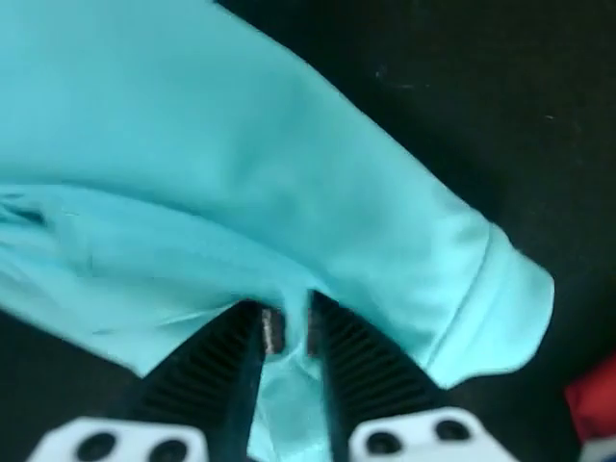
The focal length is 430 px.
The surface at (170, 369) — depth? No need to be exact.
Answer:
9 cm
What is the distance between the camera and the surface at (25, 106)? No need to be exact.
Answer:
12 cm
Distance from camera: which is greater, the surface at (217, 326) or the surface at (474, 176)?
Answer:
The surface at (474, 176)
